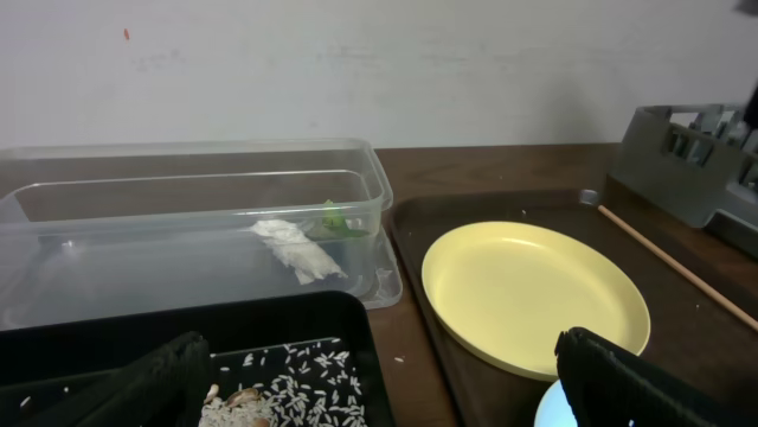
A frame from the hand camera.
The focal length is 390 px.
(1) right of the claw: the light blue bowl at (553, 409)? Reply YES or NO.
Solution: YES
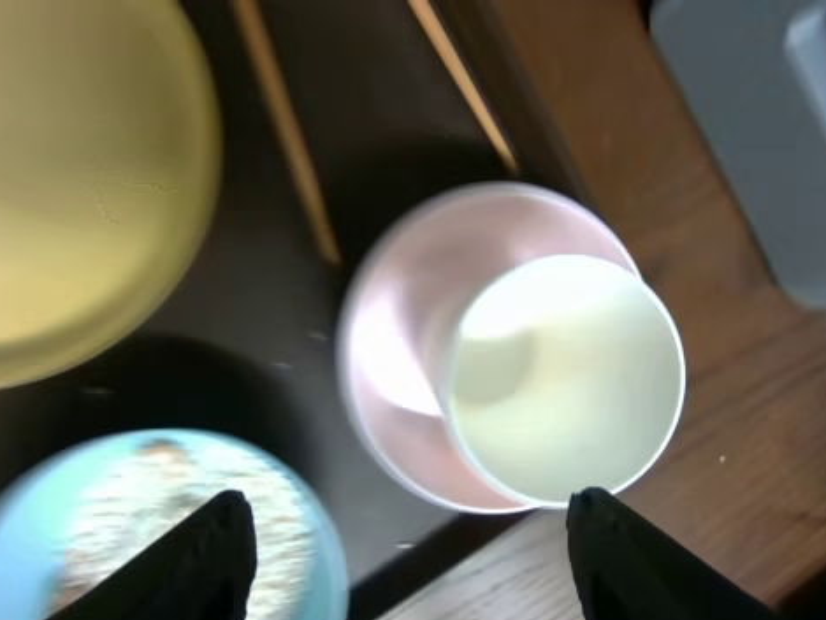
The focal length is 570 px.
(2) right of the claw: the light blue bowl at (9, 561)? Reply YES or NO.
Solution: NO
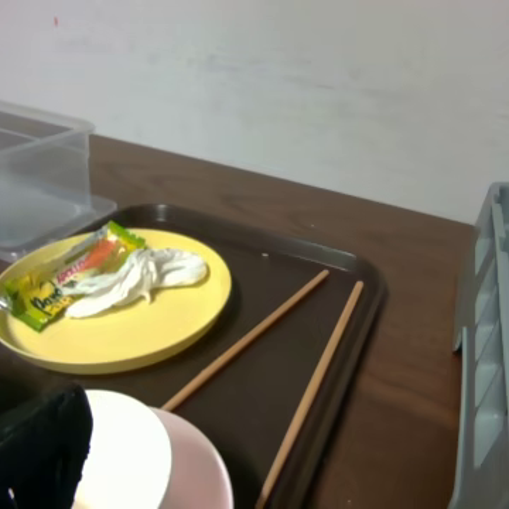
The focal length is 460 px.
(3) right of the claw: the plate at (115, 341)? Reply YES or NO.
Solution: NO
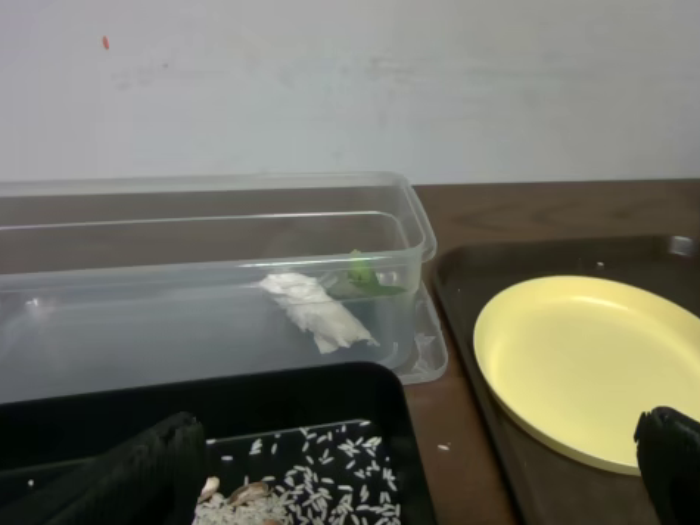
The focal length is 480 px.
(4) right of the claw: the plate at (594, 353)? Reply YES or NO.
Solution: YES
